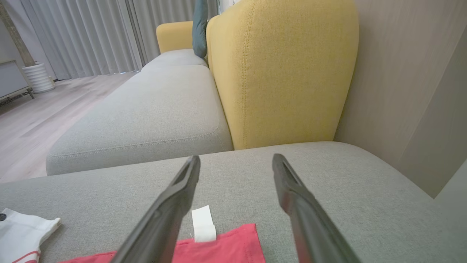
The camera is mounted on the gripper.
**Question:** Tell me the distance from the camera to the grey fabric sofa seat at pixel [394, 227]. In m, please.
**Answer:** 0.228

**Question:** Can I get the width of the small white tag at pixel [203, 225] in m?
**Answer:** 0.025

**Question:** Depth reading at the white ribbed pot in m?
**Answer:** 2.351

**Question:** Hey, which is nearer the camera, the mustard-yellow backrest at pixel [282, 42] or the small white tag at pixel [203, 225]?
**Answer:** small white tag

